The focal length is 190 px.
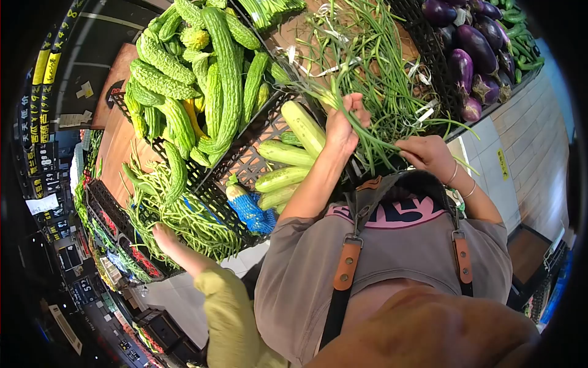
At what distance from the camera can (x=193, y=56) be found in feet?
1.010

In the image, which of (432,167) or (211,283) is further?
(211,283)

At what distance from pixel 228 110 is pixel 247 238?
41.1 centimetres

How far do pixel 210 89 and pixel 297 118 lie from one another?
214 mm

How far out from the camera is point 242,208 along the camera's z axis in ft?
1.877

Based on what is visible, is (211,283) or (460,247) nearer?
(460,247)

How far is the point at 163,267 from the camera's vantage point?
0.806 meters

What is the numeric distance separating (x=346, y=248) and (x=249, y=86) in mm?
372

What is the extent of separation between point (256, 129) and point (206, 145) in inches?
5.97

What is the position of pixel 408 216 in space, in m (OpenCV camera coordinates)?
(0.165, 0.041, 0.238)

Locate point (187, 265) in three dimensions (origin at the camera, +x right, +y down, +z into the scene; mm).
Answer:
(-322, 233, 463)

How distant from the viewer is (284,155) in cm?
49.1

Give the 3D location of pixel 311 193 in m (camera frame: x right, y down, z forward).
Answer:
(0.031, 0.011, 0.357)

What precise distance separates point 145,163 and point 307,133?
0.683 metres

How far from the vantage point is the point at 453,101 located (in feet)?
1.108

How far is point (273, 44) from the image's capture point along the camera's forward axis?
0.395 metres

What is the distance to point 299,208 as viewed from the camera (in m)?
0.368

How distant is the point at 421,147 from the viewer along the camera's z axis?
263mm

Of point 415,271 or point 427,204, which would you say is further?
point 427,204

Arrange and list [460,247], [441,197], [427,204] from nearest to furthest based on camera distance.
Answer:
[460,247] < [441,197] < [427,204]

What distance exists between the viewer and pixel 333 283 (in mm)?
191

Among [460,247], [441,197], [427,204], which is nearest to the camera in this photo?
[460,247]

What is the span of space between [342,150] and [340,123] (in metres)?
0.048
